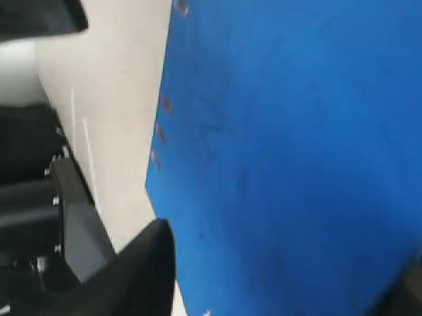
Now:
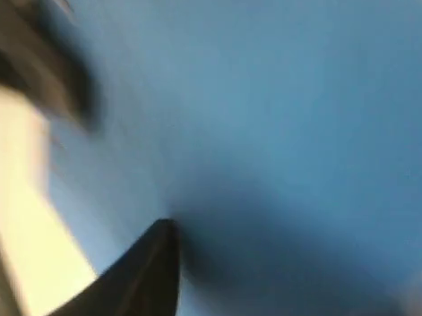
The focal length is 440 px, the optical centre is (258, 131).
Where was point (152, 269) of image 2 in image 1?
on the gripper
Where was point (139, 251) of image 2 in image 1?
on the gripper
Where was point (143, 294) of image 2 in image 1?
on the gripper
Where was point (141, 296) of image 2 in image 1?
on the gripper
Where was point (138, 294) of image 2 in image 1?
on the gripper
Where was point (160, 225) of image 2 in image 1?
on the gripper
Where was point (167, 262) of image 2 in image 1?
on the gripper
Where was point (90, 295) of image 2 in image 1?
on the gripper
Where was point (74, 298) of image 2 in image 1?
on the gripper
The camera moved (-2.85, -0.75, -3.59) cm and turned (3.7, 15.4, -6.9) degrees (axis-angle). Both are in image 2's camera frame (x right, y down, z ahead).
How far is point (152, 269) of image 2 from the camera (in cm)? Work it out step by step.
Match in image 1: it moves with the camera, so can't triangulate
Depth by eye ≈ 9.1 cm
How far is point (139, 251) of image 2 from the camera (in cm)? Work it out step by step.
Match in image 1: it moves with the camera, so can't triangulate
Depth by eye ≈ 9.6 cm
